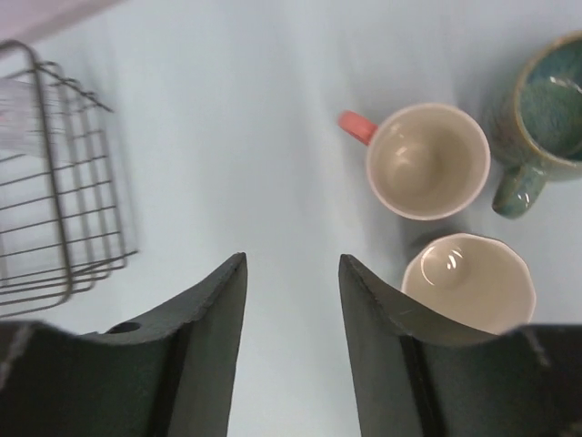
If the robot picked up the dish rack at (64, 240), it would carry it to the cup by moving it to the right in the frame.
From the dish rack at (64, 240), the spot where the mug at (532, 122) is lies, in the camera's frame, 42.4cm right, 10.4cm up and 2.8cm back.
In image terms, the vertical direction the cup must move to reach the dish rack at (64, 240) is down.
